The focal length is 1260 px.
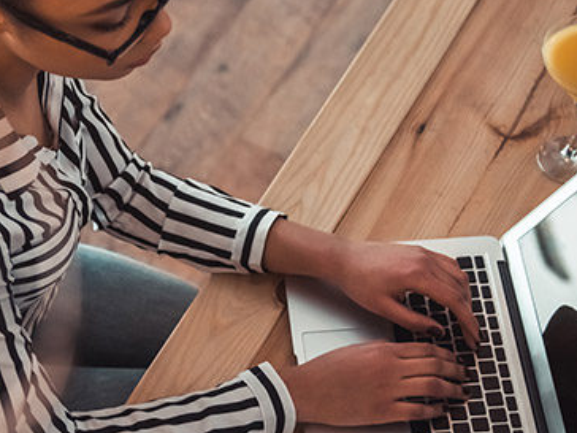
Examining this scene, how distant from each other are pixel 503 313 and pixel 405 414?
0.18 meters

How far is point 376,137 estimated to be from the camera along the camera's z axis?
4.73 feet

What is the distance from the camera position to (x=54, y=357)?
1518mm

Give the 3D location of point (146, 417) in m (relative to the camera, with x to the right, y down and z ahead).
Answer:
(-0.13, 0.19, 1.17)

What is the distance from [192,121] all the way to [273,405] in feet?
4.45

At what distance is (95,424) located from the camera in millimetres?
1164

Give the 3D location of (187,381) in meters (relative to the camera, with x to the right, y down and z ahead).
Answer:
(-0.10, 0.16, 1.25)

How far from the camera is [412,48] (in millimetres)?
1524

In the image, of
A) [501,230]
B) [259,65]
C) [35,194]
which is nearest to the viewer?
[35,194]

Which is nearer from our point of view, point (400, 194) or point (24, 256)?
point (24, 256)

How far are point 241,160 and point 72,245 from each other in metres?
1.21

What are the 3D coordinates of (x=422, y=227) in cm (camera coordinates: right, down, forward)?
(14, 1, 138)

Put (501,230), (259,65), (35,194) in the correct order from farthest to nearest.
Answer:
(259,65), (501,230), (35,194)

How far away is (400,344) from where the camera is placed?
4.02ft

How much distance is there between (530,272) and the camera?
132 centimetres

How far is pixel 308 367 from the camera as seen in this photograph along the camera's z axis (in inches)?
47.7

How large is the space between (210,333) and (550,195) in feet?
1.24

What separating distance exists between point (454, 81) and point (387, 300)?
0.34 metres

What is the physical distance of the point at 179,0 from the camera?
104 inches

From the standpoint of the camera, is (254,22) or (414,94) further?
(254,22)

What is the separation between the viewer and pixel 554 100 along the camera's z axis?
1.50 metres

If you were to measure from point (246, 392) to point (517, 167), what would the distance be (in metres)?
0.44

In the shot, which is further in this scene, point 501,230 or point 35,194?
point 501,230
